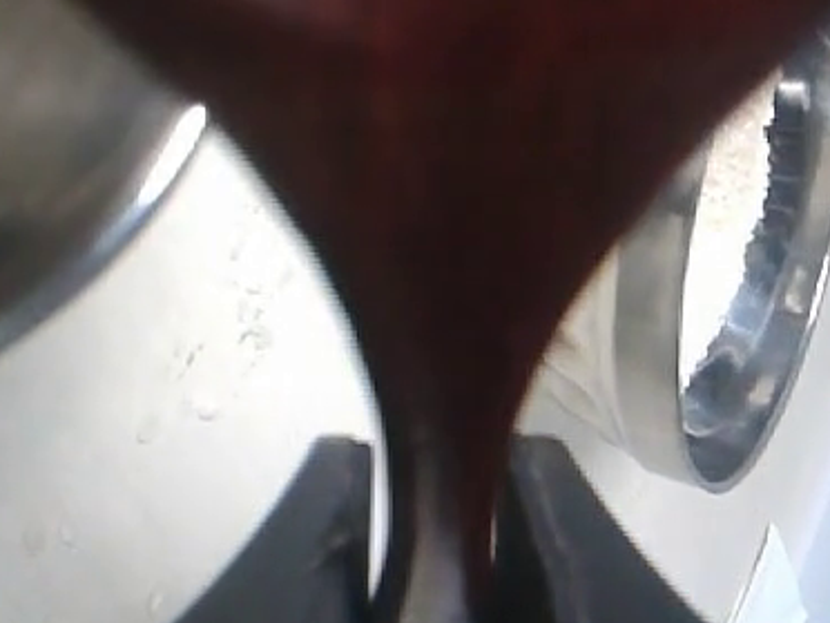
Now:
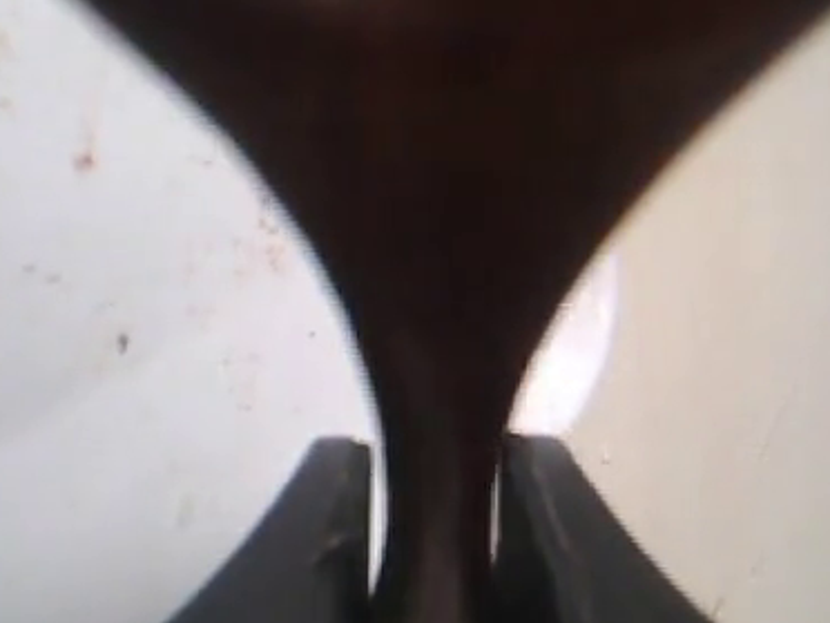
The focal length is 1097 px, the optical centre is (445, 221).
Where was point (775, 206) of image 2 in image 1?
out of view
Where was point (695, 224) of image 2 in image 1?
out of view
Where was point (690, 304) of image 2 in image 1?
out of view
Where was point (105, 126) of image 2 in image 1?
out of view
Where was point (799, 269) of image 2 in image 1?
out of view
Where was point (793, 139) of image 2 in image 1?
out of view
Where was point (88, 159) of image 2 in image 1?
out of view
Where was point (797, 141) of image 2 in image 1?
out of view
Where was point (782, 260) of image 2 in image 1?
out of view
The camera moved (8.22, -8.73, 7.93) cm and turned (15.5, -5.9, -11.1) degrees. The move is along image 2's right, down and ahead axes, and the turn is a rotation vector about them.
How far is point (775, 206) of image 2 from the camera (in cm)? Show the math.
In image 1: out of view, so can't triangulate
Depth ~ 31.1 cm
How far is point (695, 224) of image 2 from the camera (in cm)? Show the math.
In image 1: out of view, so can't triangulate
Depth ~ 27.7 cm
